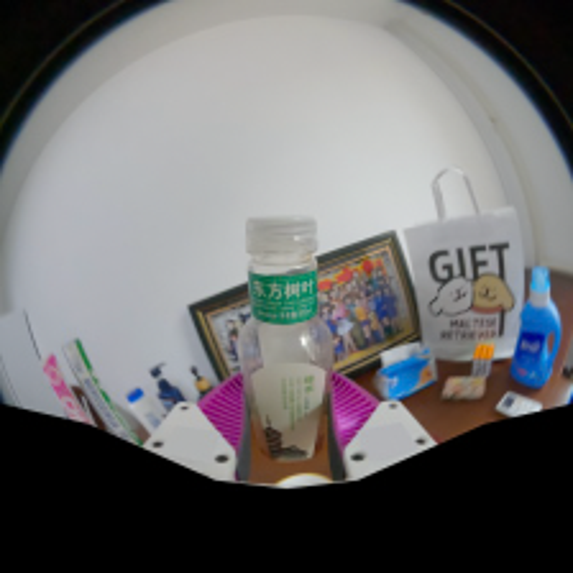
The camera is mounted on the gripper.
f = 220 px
1. Please identify which of the spot at (159,139) and the spot at (466,313) is nearest the camera.
the spot at (466,313)
2. 0.3 m: is the plain white wall @ (231,129) farther than that from the camera? (yes/no)
yes
3. Work out how far the spot at (244,313) is from the camera's viewpoint.
0.567 m
4. Give the depth of the white paper bag @ (471,303) relative to the camera.
0.362 m
5. I want to know how far the spot at (456,392) is from the camera.
0.311 m
6. From this vantage point, how far off is the spot at (193,377)?
0.614 m
7. Calculate the distance from the spot at (159,139) to the spot at (149,264).
0.437 m
